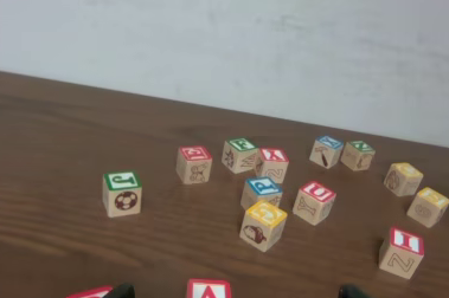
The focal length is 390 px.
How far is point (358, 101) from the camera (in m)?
0.614
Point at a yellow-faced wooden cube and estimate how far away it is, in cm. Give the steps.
Position in the image: (404, 176)
Endpoints: (396, 194), (410, 164)
Size in the image = sqrt((410 - 396)^2 + (194 - 164)^2) = 33 px
Physical size ≈ 4.2 cm
Distance from the camera = focal length * physical size / size in the image = 390 * 4.2 / 33 = 49.6 cm
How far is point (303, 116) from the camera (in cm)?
62.9
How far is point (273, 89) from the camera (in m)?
0.605
